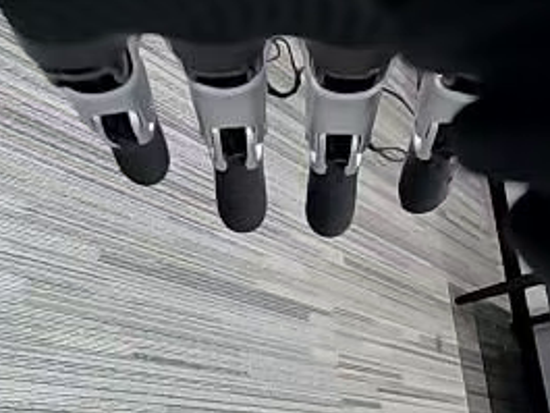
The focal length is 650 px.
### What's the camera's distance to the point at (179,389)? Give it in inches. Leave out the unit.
31.4

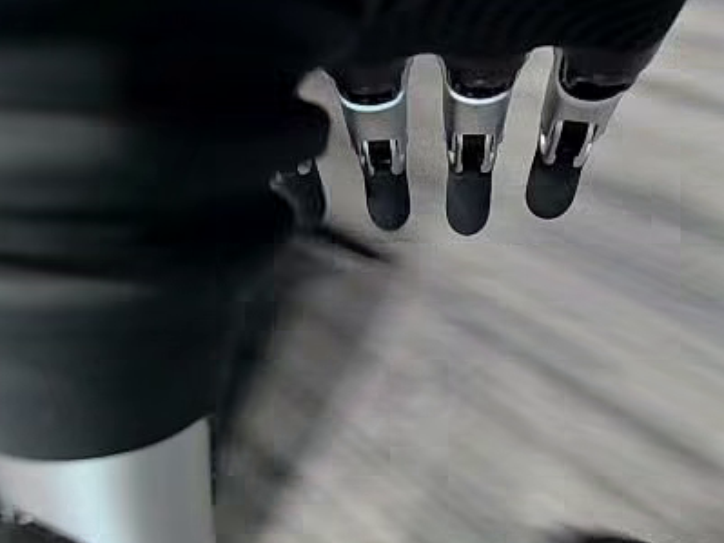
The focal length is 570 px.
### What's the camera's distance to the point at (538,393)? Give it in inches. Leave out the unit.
21.4

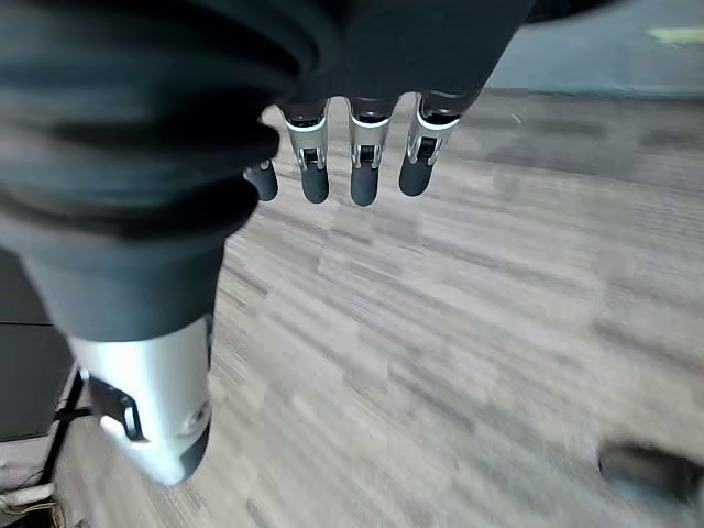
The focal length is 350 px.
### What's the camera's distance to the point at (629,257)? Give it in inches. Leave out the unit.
19.2

